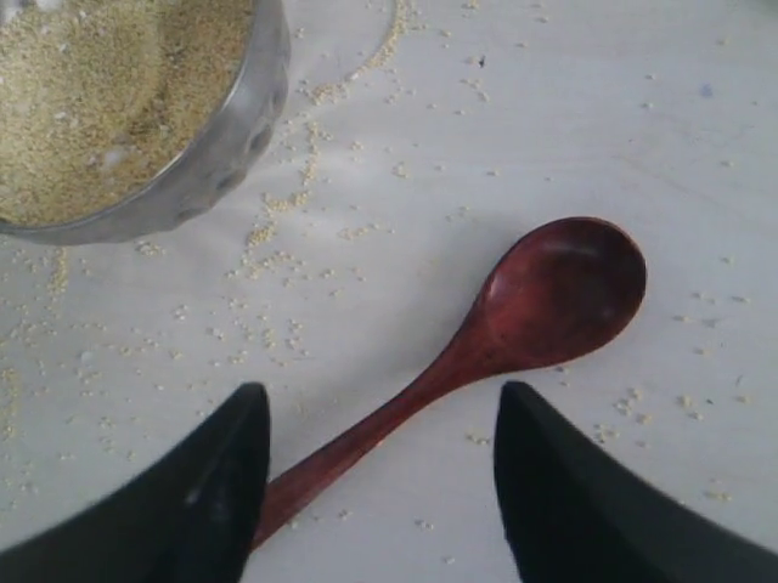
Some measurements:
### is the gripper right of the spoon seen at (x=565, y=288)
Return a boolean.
False

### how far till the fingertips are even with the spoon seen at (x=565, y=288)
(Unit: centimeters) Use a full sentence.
Looking down the gripper's axis, the fingertips are behind the spoon seen at (x=565, y=288) by 7.5 cm.

